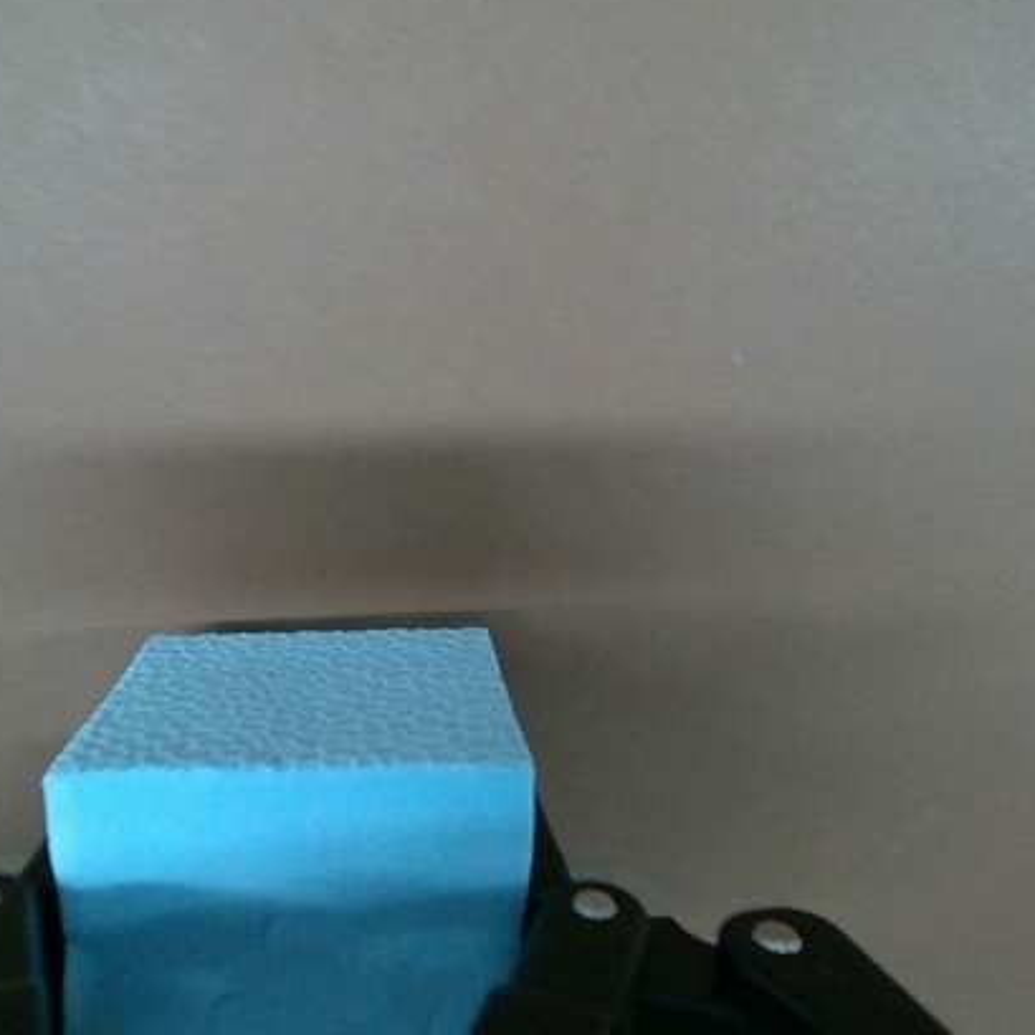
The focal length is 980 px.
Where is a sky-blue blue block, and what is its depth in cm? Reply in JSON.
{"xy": [292, 818], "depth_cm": 12.2}
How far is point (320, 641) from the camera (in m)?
0.173
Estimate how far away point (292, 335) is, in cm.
18.9
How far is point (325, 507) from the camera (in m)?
0.192
